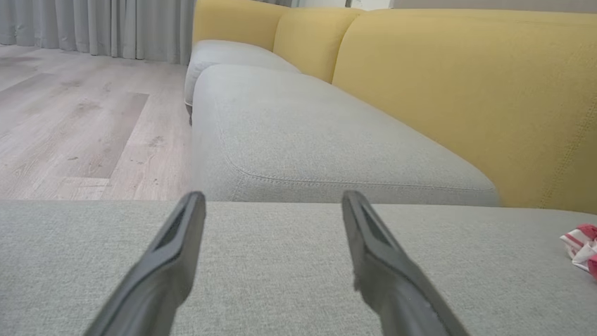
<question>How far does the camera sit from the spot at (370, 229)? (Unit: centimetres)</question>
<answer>Approx. 8.8 cm</answer>
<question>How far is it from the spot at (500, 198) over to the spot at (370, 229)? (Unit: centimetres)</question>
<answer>Approx. 76.0 cm</answer>
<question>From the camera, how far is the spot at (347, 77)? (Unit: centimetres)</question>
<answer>Approx. 147.7 cm</answer>
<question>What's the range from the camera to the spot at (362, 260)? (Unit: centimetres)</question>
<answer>Approx. 8.2 cm</answer>
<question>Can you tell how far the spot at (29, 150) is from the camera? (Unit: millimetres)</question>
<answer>Approx. 1124 mm</answer>
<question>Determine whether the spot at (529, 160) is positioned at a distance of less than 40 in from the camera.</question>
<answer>Yes</answer>
